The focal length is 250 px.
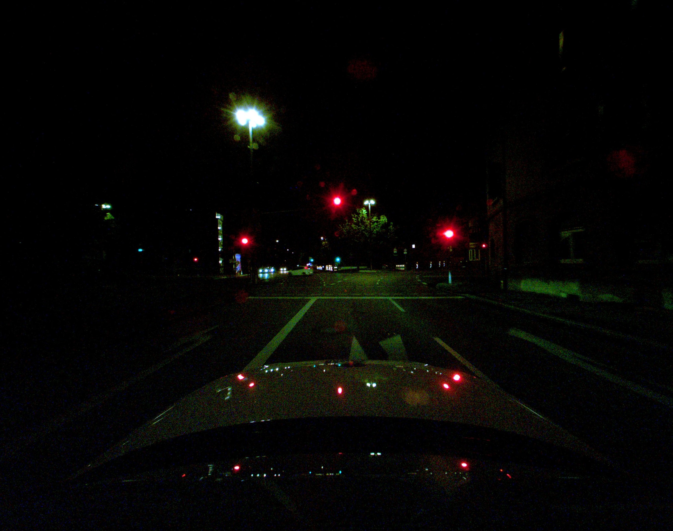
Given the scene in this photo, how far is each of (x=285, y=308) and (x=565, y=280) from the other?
32.1 feet

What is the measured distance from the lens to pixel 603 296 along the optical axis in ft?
24.7

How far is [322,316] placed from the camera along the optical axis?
7542mm

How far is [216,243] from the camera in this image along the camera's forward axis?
7446 centimetres

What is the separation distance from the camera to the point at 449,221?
54.2 ft

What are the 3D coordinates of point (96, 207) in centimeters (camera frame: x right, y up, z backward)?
(-1883, 433, -1937)

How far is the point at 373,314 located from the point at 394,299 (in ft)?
10.3

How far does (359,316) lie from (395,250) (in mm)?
40001

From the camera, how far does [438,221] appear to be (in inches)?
647

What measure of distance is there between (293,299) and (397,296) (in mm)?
4739

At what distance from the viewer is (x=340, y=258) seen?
66.8m

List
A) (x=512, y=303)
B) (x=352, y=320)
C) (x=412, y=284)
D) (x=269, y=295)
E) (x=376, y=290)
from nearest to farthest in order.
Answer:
1. (x=352, y=320)
2. (x=512, y=303)
3. (x=269, y=295)
4. (x=376, y=290)
5. (x=412, y=284)

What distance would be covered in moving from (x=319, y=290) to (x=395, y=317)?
8248 millimetres

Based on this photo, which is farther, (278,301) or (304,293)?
(304,293)

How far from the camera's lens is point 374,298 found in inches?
438

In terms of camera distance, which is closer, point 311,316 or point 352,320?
point 352,320

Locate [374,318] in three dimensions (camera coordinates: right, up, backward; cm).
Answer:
(92, -151, -704)

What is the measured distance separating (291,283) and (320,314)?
552 inches

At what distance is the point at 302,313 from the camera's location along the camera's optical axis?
26.3ft

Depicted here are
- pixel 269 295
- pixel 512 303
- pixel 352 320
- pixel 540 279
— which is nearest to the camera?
pixel 352 320

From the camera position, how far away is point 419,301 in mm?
10071

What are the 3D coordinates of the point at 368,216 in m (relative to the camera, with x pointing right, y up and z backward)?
(5.59, 9.64, -51.45)

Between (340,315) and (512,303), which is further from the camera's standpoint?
(512,303)
